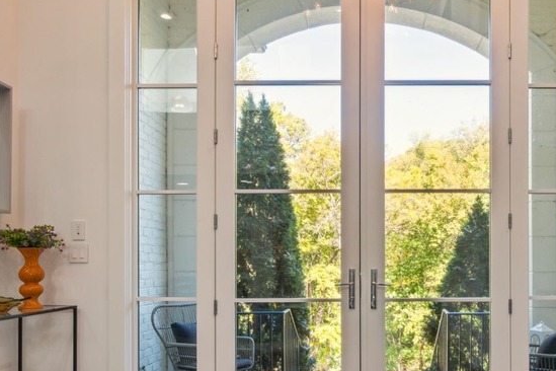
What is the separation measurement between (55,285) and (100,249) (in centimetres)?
33

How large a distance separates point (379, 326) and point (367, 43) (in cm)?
163

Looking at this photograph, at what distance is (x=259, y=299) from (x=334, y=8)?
1733 mm

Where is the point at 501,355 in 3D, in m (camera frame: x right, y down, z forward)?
(1.28, 0.97, 3.75)

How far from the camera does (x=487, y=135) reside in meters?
3.90

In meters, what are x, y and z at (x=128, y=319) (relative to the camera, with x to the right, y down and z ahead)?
(-0.84, 0.77, 4.00)

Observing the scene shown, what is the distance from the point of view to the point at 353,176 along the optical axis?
3955 mm

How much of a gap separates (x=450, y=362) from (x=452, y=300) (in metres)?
0.36

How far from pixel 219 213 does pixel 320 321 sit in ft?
2.78

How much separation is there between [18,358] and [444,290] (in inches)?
93.1

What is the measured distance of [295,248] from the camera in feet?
13.0

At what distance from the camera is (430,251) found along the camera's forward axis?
3881 mm

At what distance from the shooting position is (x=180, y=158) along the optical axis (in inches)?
162

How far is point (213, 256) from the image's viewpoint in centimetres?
398

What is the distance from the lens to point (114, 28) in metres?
4.13

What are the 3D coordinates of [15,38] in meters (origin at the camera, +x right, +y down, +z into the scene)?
(-1.45, -0.81, 4.18)

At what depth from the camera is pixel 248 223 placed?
13.2 feet

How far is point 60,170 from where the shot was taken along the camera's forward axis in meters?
4.09
